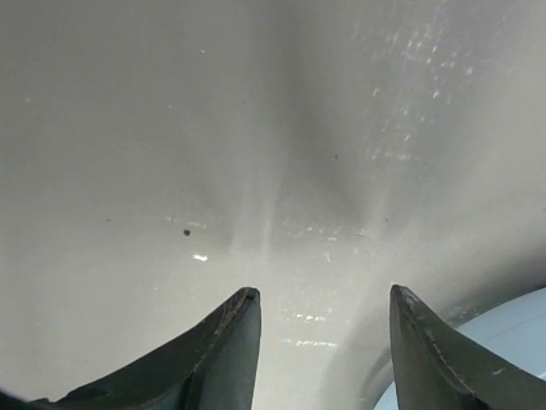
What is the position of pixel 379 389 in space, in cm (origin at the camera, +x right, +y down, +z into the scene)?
(5.0, 8.6, 22.7)

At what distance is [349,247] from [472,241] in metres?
0.042

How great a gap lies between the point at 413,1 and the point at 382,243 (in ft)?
0.254

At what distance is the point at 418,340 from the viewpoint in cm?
9.9

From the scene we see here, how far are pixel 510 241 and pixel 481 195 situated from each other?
0.026 meters

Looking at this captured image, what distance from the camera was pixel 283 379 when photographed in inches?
8.52

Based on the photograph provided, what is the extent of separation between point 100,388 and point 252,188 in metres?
0.080

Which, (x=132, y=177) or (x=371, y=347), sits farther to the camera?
(x=371, y=347)

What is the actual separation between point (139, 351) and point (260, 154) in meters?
0.102

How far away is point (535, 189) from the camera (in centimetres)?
15.1

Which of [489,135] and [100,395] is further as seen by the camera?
[489,135]

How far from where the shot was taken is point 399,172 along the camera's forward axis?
0.476ft

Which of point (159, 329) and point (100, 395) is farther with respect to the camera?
point (159, 329)

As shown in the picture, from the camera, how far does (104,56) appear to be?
0.396 feet

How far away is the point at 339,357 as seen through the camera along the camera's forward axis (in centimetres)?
20.7

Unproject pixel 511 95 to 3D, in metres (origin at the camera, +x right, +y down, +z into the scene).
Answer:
(0.063, -0.029, 0.130)

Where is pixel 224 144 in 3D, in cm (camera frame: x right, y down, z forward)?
(-1.3, -1.6, 13.7)

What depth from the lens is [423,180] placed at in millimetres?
147

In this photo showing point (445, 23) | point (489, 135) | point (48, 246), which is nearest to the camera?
point (445, 23)

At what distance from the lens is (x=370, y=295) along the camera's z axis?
0.595ft

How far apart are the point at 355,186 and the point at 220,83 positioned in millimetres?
49

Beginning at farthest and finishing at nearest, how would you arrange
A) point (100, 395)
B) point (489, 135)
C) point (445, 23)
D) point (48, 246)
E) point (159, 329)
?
point (159, 329), point (48, 246), point (489, 135), point (445, 23), point (100, 395)

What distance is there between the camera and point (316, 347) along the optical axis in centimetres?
20.1
